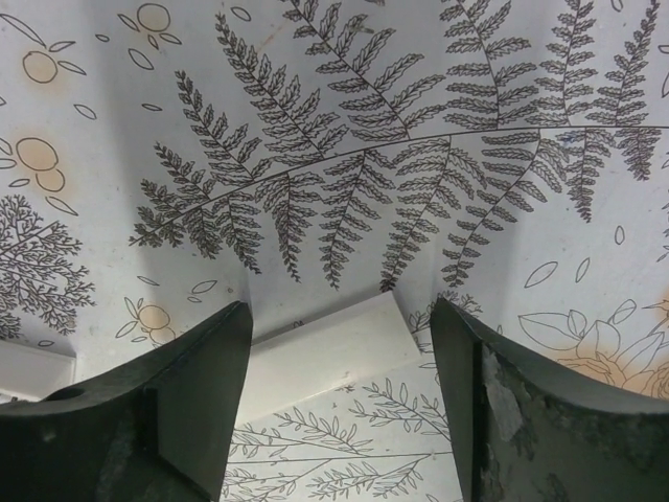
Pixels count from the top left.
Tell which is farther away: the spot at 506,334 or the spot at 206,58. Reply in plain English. That would be the spot at 506,334.
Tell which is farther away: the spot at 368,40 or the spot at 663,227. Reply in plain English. That would be the spot at 663,227.
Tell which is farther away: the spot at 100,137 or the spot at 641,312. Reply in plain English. That would be the spot at 641,312.
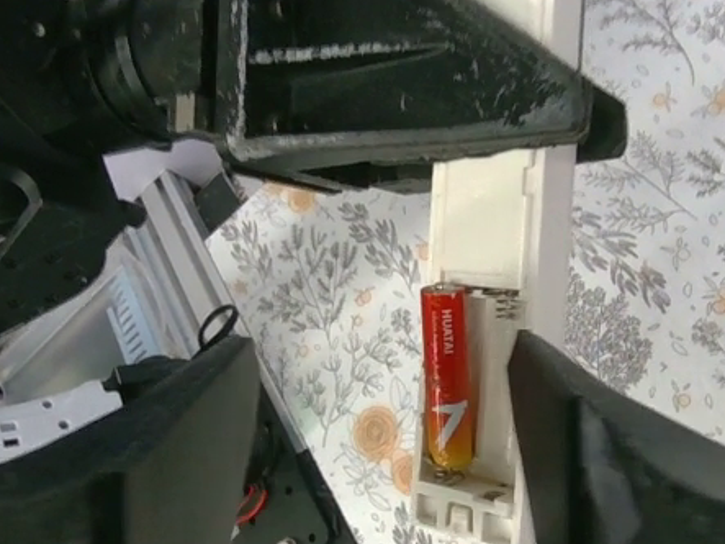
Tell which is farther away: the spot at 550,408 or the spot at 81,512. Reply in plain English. That would be the spot at 550,408.
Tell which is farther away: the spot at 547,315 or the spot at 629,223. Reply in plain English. That would be the spot at 629,223.
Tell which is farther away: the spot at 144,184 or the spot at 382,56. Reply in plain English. That would be the spot at 144,184.
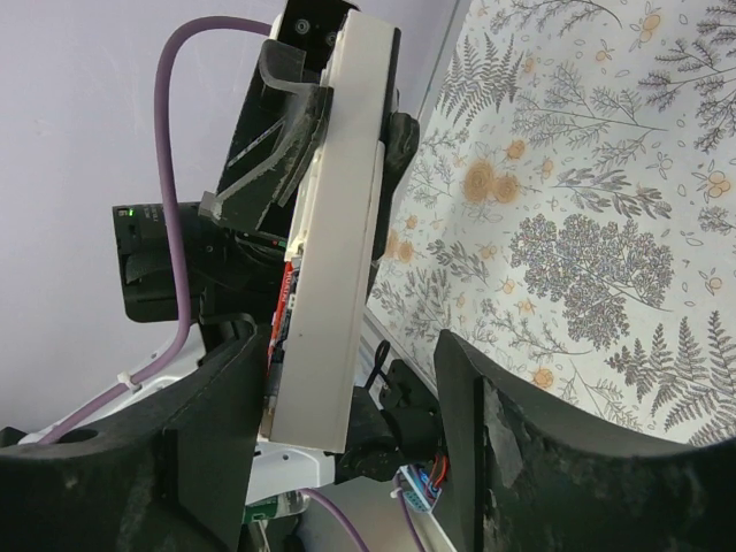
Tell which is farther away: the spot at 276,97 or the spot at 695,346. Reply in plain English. That would be the spot at 695,346.
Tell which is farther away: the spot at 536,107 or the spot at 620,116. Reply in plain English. That would be the spot at 536,107.
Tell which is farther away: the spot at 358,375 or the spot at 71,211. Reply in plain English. That would be the spot at 358,375.
